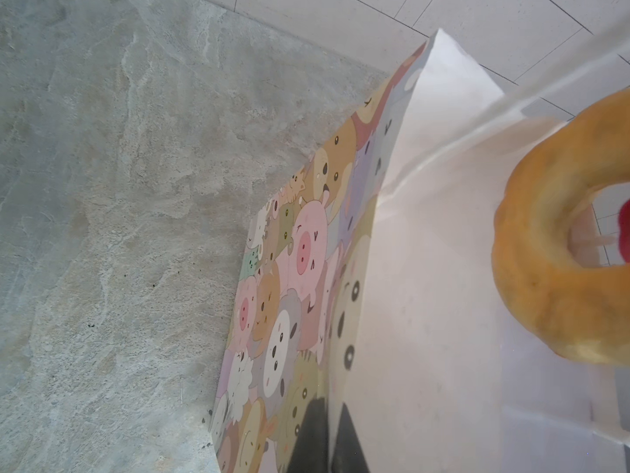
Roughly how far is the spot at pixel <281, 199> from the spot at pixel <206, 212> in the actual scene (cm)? My estimate is 10.8 centimetres.
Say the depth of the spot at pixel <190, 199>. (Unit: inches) It's 13.1 inches away.
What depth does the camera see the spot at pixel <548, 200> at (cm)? 11.3 centimetres or so.
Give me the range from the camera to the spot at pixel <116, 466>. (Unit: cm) About 24.6 centimetres.
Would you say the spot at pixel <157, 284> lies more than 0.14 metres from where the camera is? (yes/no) Yes.
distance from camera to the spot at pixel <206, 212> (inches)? Roughly 13.2 inches from the viewpoint.
